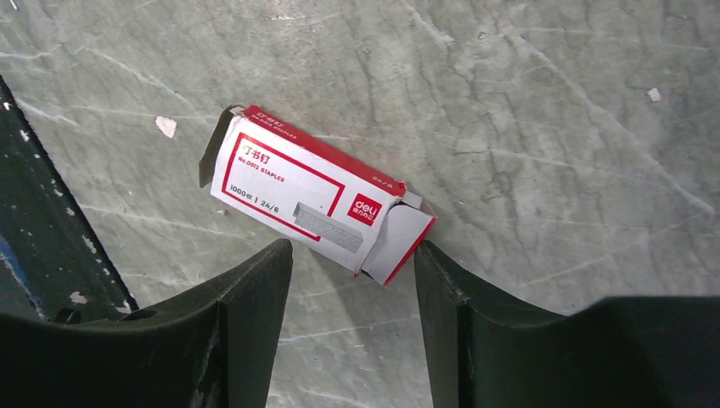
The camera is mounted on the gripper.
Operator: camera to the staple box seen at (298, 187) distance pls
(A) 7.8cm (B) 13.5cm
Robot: (B)
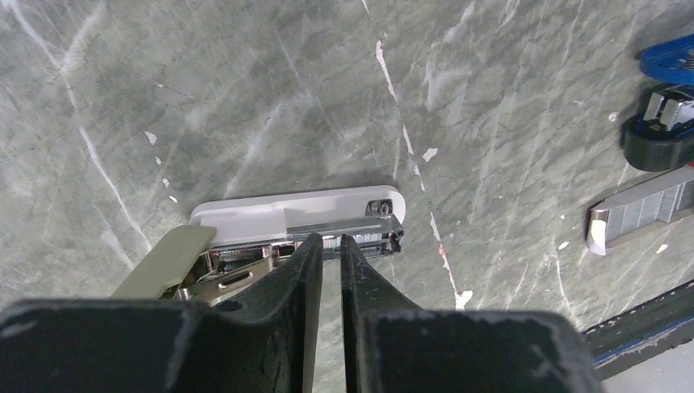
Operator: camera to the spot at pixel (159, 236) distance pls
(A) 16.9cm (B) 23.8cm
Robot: (A)
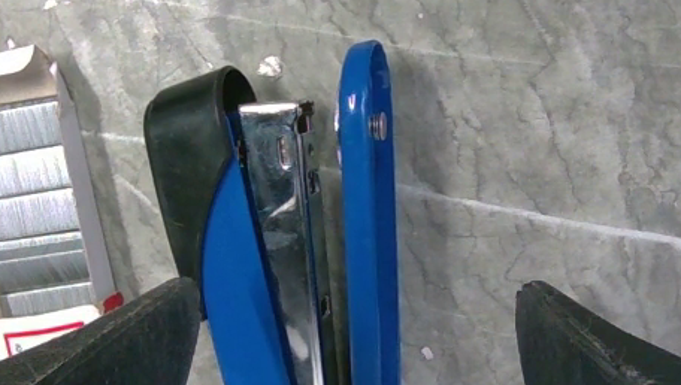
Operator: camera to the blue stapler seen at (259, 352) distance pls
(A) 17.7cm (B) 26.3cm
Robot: (A)
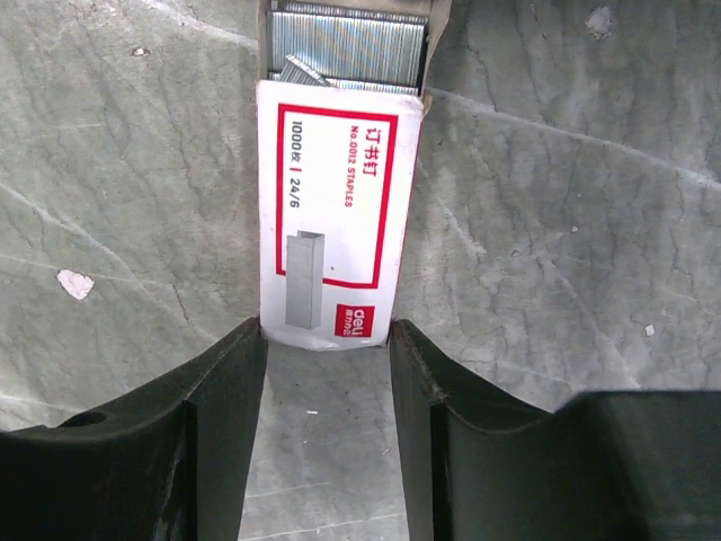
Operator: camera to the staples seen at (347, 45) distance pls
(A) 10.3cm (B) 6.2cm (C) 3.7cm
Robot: (A)
